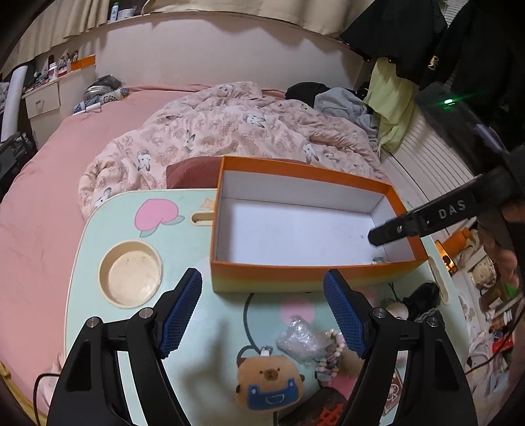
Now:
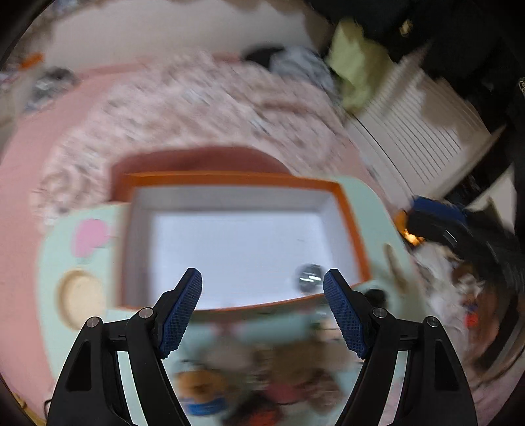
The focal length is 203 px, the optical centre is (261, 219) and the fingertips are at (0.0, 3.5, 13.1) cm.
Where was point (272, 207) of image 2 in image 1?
[333, 208]
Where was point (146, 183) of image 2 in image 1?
[230, 166]
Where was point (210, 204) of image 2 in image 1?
[283, 199]
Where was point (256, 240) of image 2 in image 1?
[321, 232]
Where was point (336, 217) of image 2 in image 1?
[390, 216]
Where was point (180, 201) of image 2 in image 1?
[256, 190]
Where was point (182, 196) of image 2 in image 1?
[259, 185]
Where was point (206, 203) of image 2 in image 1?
[280, 197]
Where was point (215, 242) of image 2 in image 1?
[286, 231]
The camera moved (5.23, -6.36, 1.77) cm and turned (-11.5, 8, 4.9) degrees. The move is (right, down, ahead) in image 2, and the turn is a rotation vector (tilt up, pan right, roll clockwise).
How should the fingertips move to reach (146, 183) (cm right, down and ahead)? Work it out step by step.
In image 1: (230, 166)
Lens distortion: large, but it mostly cancels out here
Without the rotation = (230, 166) rotated by (11.5, -8, -4.9) degrees = (190, 121)
Shift in y = 121 - 183 = -62 px
Pixels from centre = 121 - 219 = -98 px
Depth = (focal length * move down - pixels from centre * move ahead) / shift = (203 * (-6.36) - (-98) * 1.77) / (-62) = (-1291.08 - (-173.46)) / (-62) = -1117.62 / (-62) = 18.0 cm
Right of the camera ≈ -11.7 cm
Down from the camera ≈ -3.7 cm
Offset = (right, down, depth) - fingertips = (-11.7, -3.7, 18.0) - (0.0, 3.5, 13.1) = (-11.7, -7.2, 4.9) cm
Between the fingers? no
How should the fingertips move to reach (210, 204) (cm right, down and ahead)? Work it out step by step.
In image 1: (283, 199)
Lens distortion: small
Without the rotation = (283, 199) rotated by (11.5, -8, -4.9) degrees = (251, 156)
Shift in y = 156 - 204 = -48 px
Pixels from centre = 156 - 219 = -63 px
Depth = (focal length * move down - pixels from centre * move ahead) / shift = (203 * (-6.36) - (-63) * 1.77) / (-48) = (-1291.08 - (-111.51)) / (-48) = -1179.57 / (-48) = 24.6 cm
Right of the camera = (x - centre x) * depth / focal length = (210 - 261) * 24.6 / 203 = -6.2 cm
Down from the camera = (y - centre y) * depth / focal length = (204 - 219) * 24.6 / 203 = -1.8 cm
Offset = (right, down, depth) - fingertips = (-6.2, -1.8, 24.6) - (0.0, 3.5, 13.1) = (-6.2, -5.3, 11.5) cm
Between the fingers? no
